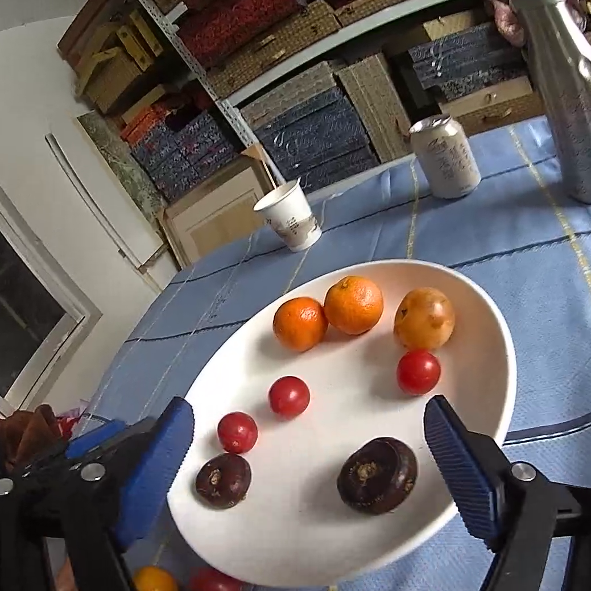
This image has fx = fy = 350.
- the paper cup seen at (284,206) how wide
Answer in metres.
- 0.059 metres
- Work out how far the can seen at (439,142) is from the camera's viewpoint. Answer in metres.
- 0.327 metres
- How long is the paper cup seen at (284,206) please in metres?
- 0.097 metres
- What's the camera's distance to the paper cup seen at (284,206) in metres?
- 0.446 metres
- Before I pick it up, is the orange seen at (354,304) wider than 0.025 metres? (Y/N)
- Y
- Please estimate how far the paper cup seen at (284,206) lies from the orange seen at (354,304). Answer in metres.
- 0.238 metres
